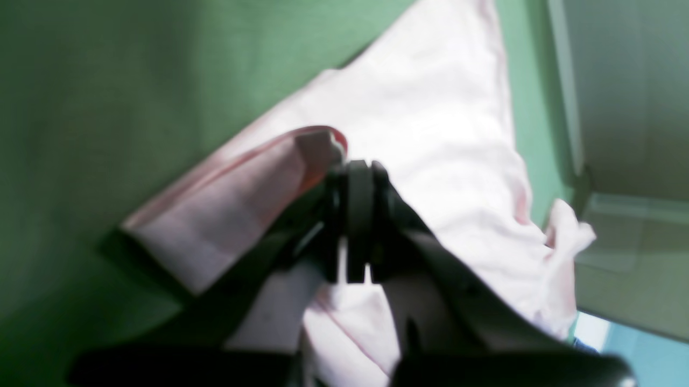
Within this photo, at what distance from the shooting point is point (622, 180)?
0.641 metres

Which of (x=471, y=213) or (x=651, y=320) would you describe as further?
(x=651, y=320)

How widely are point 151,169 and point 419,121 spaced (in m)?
0.206

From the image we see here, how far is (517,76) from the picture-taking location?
0.379 metres

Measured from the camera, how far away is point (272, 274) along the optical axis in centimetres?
6.6

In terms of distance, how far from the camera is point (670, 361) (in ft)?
1.925

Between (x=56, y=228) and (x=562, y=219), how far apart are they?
62.3 cm

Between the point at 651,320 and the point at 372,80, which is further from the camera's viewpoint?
the point at 651,320

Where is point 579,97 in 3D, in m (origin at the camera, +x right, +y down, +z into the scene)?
(0.437, -0.189, 0.551)

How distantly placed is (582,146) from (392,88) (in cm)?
58.3

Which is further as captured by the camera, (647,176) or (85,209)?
(647,176)

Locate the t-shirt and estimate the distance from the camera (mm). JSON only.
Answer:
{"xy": [447, 123], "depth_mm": 288}

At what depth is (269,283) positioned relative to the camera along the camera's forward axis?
0.065 m

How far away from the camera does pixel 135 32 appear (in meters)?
0.136

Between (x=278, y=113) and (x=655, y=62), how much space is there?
2.011 feet

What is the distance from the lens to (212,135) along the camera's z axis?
160 mm

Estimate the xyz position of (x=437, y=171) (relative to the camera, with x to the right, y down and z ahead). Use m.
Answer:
(0.085, -0.024, 0.286)

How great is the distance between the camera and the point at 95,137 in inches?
5.13
